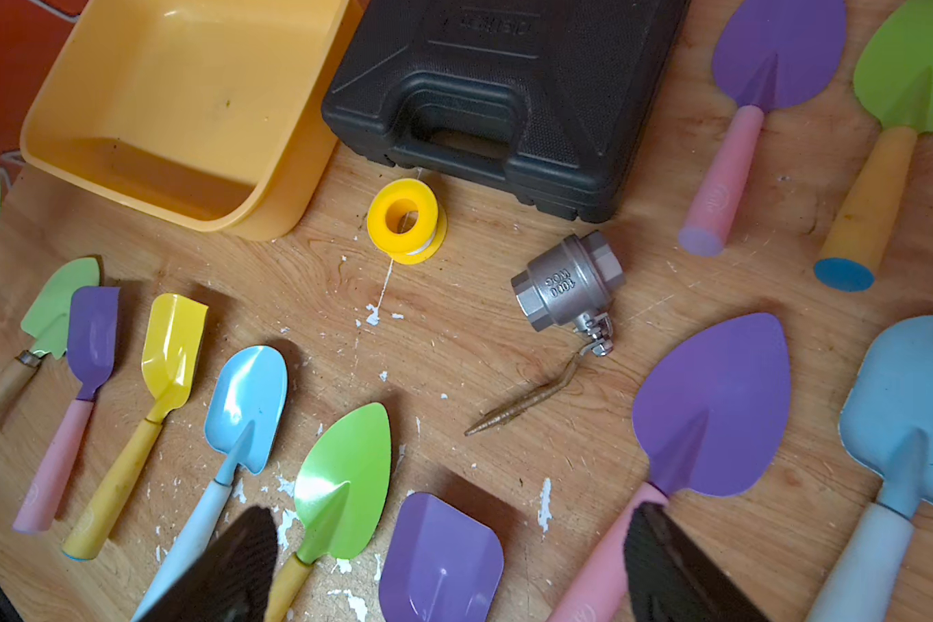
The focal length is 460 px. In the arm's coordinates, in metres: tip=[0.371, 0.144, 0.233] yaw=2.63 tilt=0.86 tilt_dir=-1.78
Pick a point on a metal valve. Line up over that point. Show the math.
Metal valve: pixel (569, 279)
Spot straight below the gripper: (566, 477)
Gap right in the image ≈ 0.015 m
Gap up in the image ≈ 0.105 m
Image right, in the arm's axes = (cos(yaw), sin(yaw)) = (cos(2.63), sin(2.63)) = (-0.872, 0.490)
Image up, in the arm's axes = (-sin(yaw), cos(yaw)) = (-0.490, -0.872)
Move = gap right · image right + gap up · image up = 0.015 · (-0.872, 0.490) + 0.105 · (-0.490, -0.872) = (-0.065, -0.084) m
New position = tip + move = (0.371, 0.144) + (-0.065, -0.084) = (0.306, 0.060) m
Distance to move = √((-0.065)² + (-0.084)²) = 0.106 m
Lined up before moving (within 0.02 m)? 0.106 ≥ 0.02, so no
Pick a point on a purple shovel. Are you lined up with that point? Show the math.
Purple shovel: pixel (713, 409)
Spot straight below the gripper: (566, 477)
Gap right in the image ≈ 0.088 m
Gap up in the image ≈ 0.036 m
Image right, in the arm's axes = (cos(yaw), sin(yaw)) = (cos(2.63), sin(2.63)) = (-0.872, 0.490)
Image up, in the arm's axes = (-sin(yaw), cos(yaw)) = (-0.490, -0.872)
Move = gap right · image right + gap up · image up = 0.088 · (-0.872, 0.490) + 0.036 · (-0.490, -0.872) = (-0.094, 0.012) m
New position = tip + move = (0.371, 0.144) + (-0.094, 0.012) = (0.277, 0.156) m
Distance to move = √((-0.094)² + 0.012²) = 0.095 m
Lined up (within 0.02 m)? 0.095 ≥ 0.02, so no
